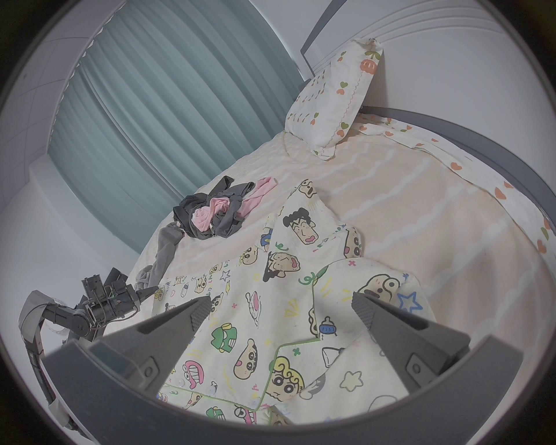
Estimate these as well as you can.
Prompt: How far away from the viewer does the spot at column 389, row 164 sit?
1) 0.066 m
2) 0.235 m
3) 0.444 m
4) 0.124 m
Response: 2)

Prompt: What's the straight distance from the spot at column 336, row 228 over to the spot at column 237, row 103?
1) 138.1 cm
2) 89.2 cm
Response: 1)

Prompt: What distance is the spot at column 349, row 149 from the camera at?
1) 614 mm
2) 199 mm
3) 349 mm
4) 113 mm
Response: 3)

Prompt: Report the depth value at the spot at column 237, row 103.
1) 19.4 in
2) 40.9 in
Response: 2)

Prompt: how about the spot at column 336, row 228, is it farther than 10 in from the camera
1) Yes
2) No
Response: 2)

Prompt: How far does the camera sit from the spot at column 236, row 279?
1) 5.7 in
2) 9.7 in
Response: 2)

